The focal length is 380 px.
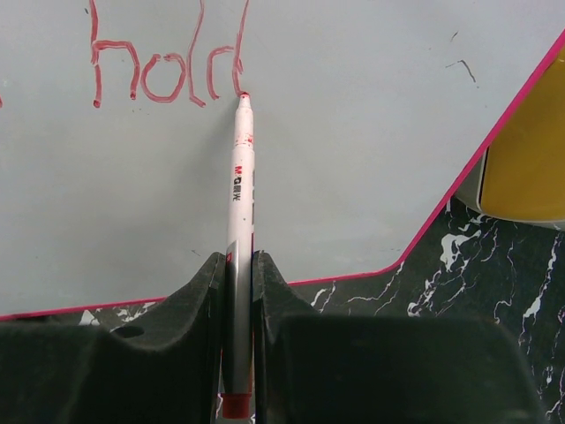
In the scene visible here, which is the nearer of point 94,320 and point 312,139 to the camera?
point 312,139

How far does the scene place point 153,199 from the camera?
218 mm

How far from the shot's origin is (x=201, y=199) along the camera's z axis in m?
0.226

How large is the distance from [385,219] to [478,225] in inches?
7.41

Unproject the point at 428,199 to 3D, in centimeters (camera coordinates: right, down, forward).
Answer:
(10.3, -0.9, 27.8)

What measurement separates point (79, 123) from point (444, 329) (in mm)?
178

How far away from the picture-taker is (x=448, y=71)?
19.1cm

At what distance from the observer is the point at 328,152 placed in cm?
21.7

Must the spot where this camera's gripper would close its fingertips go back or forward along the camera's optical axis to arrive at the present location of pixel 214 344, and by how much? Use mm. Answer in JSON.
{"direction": "back", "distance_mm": 51}

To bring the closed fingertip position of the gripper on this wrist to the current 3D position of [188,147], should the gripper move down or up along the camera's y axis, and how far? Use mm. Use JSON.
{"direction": "up", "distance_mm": 52}

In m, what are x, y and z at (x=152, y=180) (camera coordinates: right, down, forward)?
(-0.071, -0.017, 0.205)

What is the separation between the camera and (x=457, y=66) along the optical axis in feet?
0.621

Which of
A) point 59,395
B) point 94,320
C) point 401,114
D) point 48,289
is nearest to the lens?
point 59,395

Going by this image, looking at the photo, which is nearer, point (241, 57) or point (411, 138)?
point (241, 57)

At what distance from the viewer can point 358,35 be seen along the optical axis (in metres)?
0.164

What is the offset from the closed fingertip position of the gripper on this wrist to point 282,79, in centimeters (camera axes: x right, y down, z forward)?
(1.7, -7.9, 2.5)

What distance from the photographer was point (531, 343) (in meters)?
0.437

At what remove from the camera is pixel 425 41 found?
0.175m

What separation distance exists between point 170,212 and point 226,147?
61 millimetres

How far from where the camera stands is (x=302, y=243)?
29.1 centimetres

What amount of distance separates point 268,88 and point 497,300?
1.246ft

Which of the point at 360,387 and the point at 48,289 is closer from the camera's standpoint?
the point at 360,387

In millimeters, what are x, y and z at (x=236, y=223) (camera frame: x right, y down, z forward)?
(-18, 5, 147)

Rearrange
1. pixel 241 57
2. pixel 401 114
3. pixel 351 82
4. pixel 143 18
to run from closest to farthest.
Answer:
pixel 143 18 < pixel 241 57 < pixel 351 82 < pixel 401 114

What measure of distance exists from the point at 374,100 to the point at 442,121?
0.049 metres

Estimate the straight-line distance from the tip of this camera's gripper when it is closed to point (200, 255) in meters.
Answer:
0.136

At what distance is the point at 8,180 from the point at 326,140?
0.166 m
